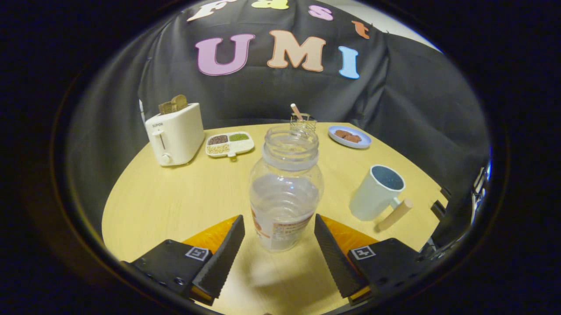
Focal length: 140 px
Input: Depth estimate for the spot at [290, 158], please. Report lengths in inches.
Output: 3.6
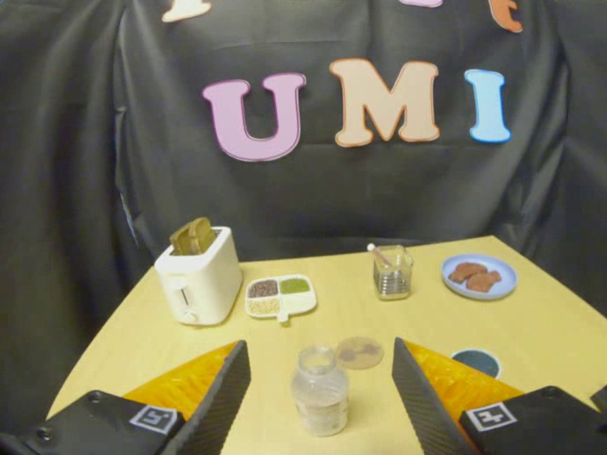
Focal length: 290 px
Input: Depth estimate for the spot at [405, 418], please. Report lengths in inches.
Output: 12.6
